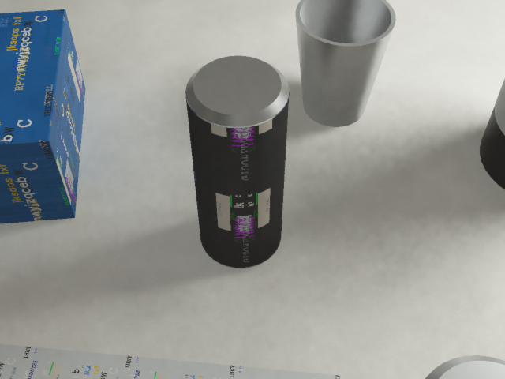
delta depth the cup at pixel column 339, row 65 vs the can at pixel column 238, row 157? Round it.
0.11 m

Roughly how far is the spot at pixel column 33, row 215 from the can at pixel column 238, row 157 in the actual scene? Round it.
0.18 m

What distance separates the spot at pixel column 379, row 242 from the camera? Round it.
0.44 m

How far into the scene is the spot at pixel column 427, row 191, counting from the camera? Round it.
0.47 m

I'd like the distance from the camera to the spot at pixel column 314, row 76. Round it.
0.47 m

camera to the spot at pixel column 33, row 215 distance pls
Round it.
0.45 m

